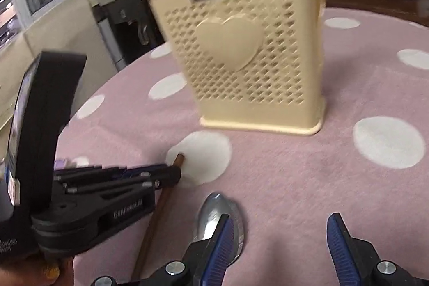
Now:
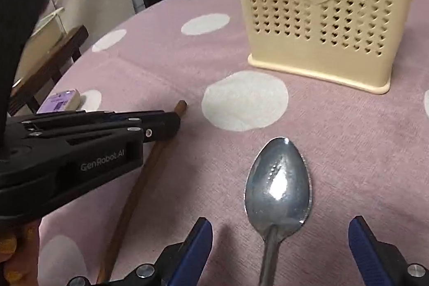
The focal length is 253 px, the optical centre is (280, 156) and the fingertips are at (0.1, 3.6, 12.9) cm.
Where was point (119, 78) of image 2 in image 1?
[101, 146]
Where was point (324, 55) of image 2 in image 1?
[257, 110]
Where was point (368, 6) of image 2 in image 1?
[279, 64]
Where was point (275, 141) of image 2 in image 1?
[211, 195]
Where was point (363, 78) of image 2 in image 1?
[294, 124]
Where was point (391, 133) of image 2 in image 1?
[317, 171]
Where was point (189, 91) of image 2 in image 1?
[155, 155]
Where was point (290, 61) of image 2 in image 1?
[232, 118]
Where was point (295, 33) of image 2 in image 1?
[229, 96]
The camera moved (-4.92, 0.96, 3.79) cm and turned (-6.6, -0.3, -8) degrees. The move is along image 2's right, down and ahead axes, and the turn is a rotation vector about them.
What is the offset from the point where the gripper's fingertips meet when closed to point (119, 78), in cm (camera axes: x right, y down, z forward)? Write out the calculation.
Same point in image 1: (101, 146)
Lens distortion: too large to triangulate
Depth ≈ 23.8 cm
Right of the camera ≈ -18.5 cm
Down from the camera ≈ -8.9 cm
From the fingertips = (right, down, depth) - fingertips = (-18.5, -8.9, 23.8) - (0.1, 3.6, 12.9) = (-18.6, -12.5, 10.9) cm
Would closing now pinch that exact spot? no
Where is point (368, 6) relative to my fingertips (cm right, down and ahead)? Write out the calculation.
Same point in image 1: (279, 64)
Lens distortion: too large to triangulate
Depth ≈ 14.4 cm
Right of the camera ≈ 6.1 cm
Down from the camera ≈ -10.3 cm
From the fingertips = (right, down, depth) - fingertips = (6.1, -10.3, 14.4) - (0.1, 3.6, 12.9) = (6.0, -13.9, 1.5) cm
Would closing now pinch that exact spot? no
